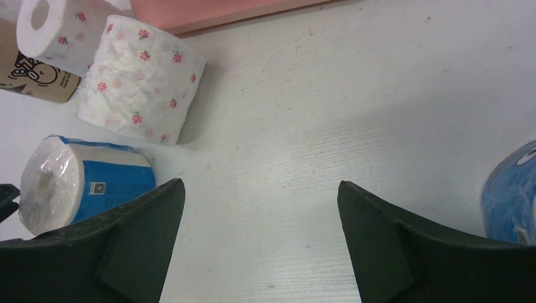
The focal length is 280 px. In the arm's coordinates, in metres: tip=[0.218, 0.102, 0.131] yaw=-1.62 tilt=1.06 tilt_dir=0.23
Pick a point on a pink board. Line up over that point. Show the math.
Pink board: pixel (181, 16)
Going straight down, the gripper lands at: (321, 185)
Gap right in the picture ~ -0.168 m
Gap up in the picture ~ 0.211 m
Picture right, in the arm's axes = (cos(yaw), sin(yaw)) = (cos(-1.62), sin(-1.62)) = (-0.049, -0.999)
Picture up, in the arm's axes = (-sin(yaw), cos(yaw)) = (0.999, -0.049)
Move = gap right * picture right + gap up * picture up = -0.168 * (-0.049, -0.999) + 0.211 * (0.999, -0.049) = (0.219, 0.157) m
Goal = tip + move = (0.218, 0.102) + (0.219, 0.157) = (0.437, 0.259) m
Length of the move = sqrt(0.219**2 + 0.157**2) = 0.269 m
Lined up before moving (within 0.02 m)? 0.269 >= 0.02, so no
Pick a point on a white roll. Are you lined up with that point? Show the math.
White roll: pixel (134, 94)
Going straight down, the gripper lands at: (321, 185)
Gap right in the picture ~ -0.164 m
Gap up in the picture ~ 0.088 m
Picture right, in the arm's axes = (cos(yaw), sin(yaw)) = (cos(-1.62), sin(-1.62)) = (-0.049, -0.999)
Picture up, in the arm's axes = (-sin(yaw), cos(yaw)) = (0.999, -0.049)
Move = gap right * picture right + gap up * picture up = -0.164 * (-0.049, -0.999) + 0.088 * (0.999, -0.049) = (0.096, 0.160) m
Goal = tip + move = (0.218, 0.102) + (0.096, 0.160) = (0.314, 0.262) m
Length of the move = sqrt(0.096**2 + 0.160**2) = 0.187 m
Lined up (within 0.02 m)? 0.187 >= 0.02, so no
